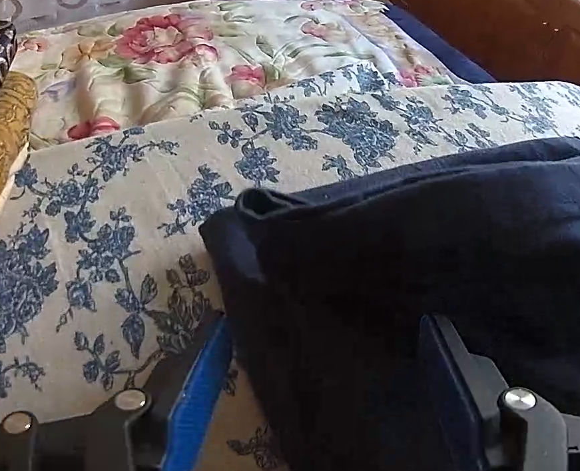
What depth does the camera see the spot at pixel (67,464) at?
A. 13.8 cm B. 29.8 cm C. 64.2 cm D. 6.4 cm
D

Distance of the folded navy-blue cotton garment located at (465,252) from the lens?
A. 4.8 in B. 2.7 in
A

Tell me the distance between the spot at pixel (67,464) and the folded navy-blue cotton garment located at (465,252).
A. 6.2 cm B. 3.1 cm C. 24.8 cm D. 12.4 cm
D

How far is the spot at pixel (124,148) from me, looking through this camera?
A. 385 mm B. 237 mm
B

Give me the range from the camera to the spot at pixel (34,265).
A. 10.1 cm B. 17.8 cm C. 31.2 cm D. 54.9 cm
B

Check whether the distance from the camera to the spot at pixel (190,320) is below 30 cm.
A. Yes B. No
A

